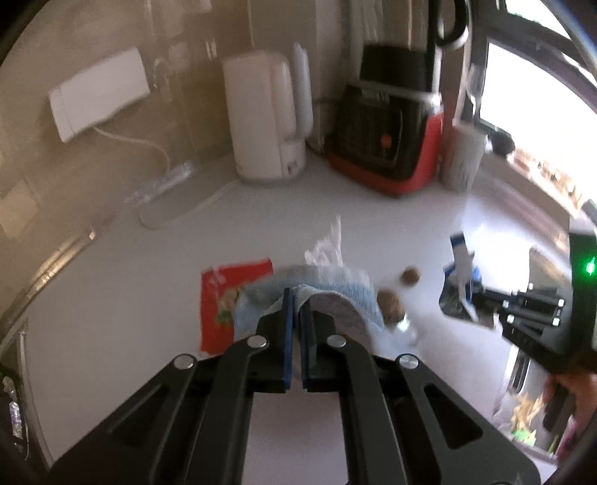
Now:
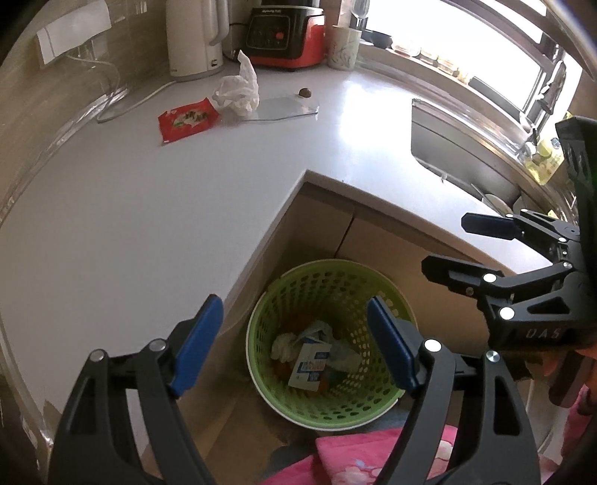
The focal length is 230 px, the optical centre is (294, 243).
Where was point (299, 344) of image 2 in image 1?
out of view
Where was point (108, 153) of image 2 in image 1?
[138, 316]
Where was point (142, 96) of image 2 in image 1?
[196, 198]
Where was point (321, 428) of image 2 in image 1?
out of view
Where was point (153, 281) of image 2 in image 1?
out of view
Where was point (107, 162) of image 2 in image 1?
[136, 333]
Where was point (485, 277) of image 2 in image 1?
moved
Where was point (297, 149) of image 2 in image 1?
hidden
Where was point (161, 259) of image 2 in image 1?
out of view
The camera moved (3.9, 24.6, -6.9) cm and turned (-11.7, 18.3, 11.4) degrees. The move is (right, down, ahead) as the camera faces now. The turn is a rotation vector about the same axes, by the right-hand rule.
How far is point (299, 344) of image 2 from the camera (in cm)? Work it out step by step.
Match in image 1: out of view, so can't triangulate
Depth by eye ≈ 46.1 cm
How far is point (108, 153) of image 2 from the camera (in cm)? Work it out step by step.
Match in image 1: (138, 316)
Lens distortion: too large to triangulate
Depth by eye ≈ 26.1 cm
